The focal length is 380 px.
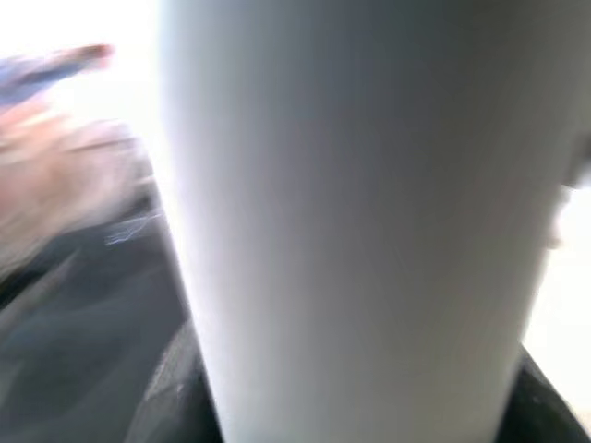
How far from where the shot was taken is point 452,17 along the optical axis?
0.130 ft

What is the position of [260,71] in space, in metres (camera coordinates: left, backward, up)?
(0.004, -0.043, 0.017)

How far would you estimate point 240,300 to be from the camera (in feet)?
0.181

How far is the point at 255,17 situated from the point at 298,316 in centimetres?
3.8

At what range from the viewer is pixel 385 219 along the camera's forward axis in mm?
46

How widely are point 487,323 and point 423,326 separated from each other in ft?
0.033

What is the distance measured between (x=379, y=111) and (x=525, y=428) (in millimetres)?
58

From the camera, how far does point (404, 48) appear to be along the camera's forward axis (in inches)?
1.58

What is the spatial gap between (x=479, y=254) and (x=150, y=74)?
4.7 cm

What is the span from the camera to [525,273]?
52 mm

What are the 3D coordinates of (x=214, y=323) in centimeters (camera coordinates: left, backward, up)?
(1.3, -6.0, -1.7)

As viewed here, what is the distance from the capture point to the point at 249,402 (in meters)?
0.062

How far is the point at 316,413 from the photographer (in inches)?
2.34

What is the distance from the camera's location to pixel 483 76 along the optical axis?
0.041 m

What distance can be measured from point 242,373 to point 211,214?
0.027 m

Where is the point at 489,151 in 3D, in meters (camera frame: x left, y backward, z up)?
(-0.022, -0.043, 0.008)

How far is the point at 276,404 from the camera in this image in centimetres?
6.0

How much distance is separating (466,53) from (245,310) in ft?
0.143
